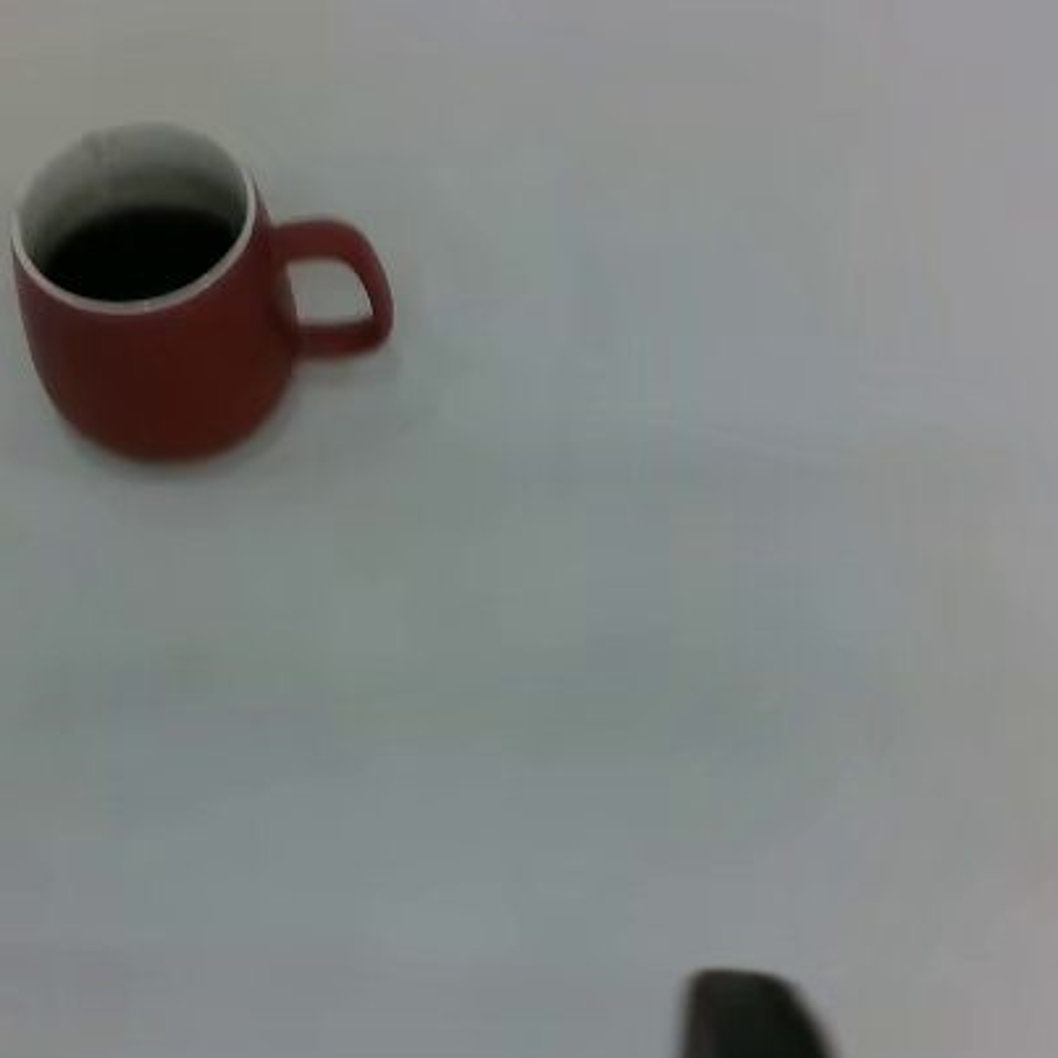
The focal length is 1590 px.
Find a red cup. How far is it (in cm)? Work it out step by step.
Position in the image: (150, 358)
Endpoints: (84, 137), (272, 412)
Size in the image = sqrt((272 - 84)^2 + (412 - 137)^2) = 333 px
True size: about 11.2 cm
Distance = focal length * true size / size in the image = 1590 * 11.2 / 333 = 53.5 cm
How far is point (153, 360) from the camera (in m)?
0.52
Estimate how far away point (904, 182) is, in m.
0.63
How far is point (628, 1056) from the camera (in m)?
0.48
